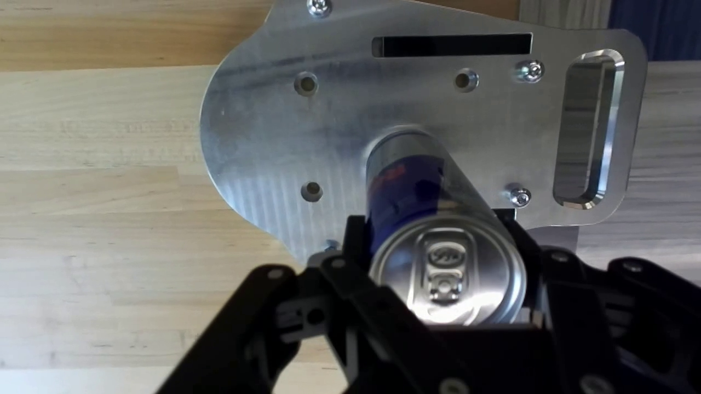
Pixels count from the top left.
Input: From where this photo was taken, how far away is the spot at [502, 87], in centimeters? Round it.
Output: Around 25 cm.
Input: Depth estimate for the spot at [104, 327], please. In centimeters, please. Round it.
Output: Around 31 cm.
Input: Guess how far the spot at [253, 180] is from the lens. In centimeters, please. Round it.
Output: Around 27 cm.
Input: How far away does the spot at [455, 184] sit from the point where this was shot, in centimeters? Round it.
Output: Around 16 cm.
